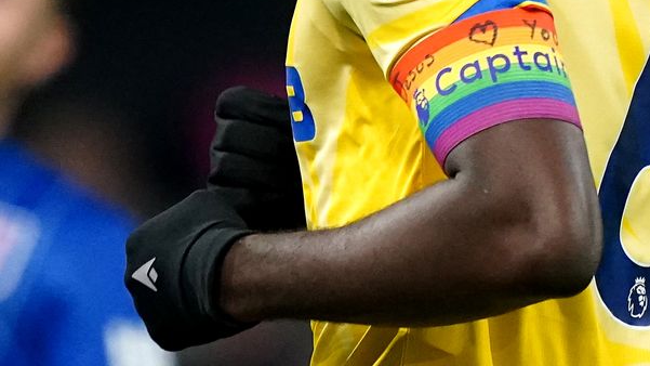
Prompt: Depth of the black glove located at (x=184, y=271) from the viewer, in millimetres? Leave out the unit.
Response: 1272

